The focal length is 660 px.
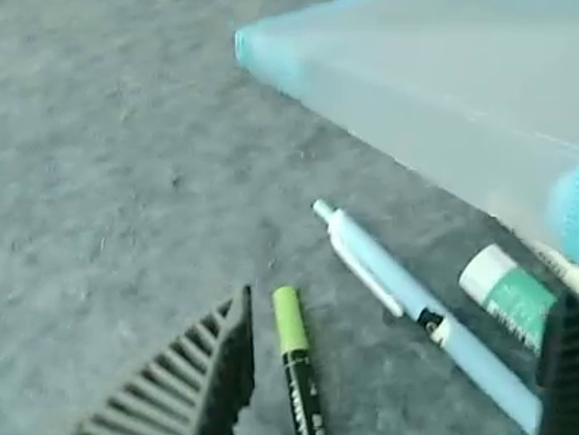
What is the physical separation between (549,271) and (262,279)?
10.3 cm

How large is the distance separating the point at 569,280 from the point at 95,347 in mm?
170

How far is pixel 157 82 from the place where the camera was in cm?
30.1

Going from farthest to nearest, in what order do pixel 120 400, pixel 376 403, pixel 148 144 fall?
pixel 148 144 → pixel 376 403 → pixel 120 400

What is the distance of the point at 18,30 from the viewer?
334mm

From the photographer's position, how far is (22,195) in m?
0.289

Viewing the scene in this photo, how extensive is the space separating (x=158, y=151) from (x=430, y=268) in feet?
0.413

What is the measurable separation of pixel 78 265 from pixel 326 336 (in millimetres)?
105

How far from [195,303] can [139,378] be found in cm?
15.0

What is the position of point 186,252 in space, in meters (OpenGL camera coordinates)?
(-0.040, -0.014, -0.260)

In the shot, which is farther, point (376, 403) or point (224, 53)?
point (224, 53)

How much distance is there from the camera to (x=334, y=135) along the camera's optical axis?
26.8 cm

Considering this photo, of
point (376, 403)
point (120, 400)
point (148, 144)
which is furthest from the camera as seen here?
point (148, 144)

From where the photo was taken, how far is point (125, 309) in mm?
256

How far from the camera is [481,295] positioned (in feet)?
0.735

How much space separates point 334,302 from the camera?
0.782 ft

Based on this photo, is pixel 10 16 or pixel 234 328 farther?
pixel 10 16

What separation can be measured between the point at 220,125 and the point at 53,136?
3.03 inches

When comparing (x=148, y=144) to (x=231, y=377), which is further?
(x=148, y=144)

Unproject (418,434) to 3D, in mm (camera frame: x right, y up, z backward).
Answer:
(42, -70, -214)

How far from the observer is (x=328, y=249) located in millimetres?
247

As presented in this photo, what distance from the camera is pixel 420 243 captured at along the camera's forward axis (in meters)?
0.241

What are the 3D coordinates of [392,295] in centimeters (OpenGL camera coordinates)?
(3.6, -2.7, -22.7)
